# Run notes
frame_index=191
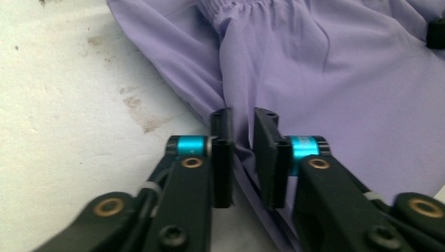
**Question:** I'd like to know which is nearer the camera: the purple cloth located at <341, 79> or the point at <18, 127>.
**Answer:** Pretty sure it's the point at <18, 127>.

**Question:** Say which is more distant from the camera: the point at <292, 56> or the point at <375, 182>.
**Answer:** The point at <292, 56> is more distant.

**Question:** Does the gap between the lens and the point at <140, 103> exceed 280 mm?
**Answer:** no

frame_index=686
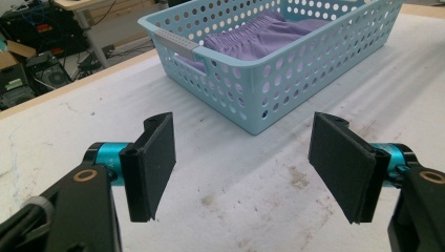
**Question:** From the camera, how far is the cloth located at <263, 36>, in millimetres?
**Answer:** Roughly 344 mm from the viewpoint.

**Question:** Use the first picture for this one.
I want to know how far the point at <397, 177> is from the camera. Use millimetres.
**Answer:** Somewhere near 104 mm.

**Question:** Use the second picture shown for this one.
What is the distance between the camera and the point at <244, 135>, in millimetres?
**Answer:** 230 mm or so.

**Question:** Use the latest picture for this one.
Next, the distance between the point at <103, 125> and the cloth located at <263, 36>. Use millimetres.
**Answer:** Somewhere around 255 mm.

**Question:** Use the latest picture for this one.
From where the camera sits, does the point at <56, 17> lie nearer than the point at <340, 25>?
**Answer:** no

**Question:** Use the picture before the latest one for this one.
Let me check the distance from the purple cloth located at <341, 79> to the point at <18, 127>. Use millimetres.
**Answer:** 166 mm or so.

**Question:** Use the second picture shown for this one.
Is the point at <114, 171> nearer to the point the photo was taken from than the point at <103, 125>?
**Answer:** yes

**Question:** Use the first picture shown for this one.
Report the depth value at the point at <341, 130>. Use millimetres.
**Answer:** I'd say 112 mm.

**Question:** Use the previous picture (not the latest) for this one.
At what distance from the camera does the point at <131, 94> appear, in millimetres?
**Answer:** Roughly 120 mm from the viewpoint.

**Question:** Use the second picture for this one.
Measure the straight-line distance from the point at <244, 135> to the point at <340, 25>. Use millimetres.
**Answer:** Around 139 mm.

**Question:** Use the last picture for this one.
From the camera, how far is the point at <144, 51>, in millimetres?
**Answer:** Estimated at 2120 mm.

